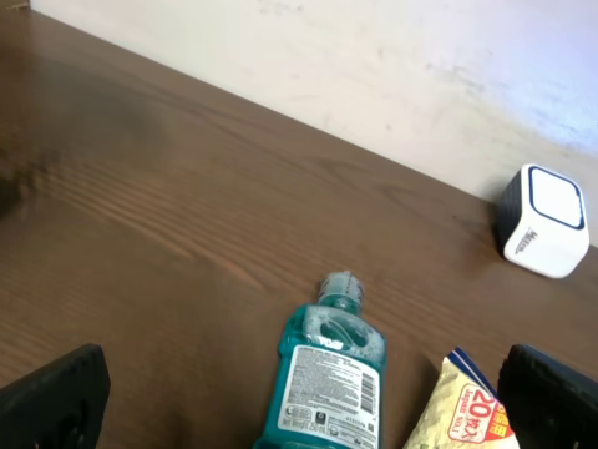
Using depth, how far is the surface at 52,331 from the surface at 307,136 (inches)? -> approx 16.5 in
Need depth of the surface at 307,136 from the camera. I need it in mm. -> I'd say 583 mm.
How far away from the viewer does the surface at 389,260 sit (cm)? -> Maybe 41.8 cm.
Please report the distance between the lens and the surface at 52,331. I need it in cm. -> It's about 24.8 cm away.
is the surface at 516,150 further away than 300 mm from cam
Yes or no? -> yes
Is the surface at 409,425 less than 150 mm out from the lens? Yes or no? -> no
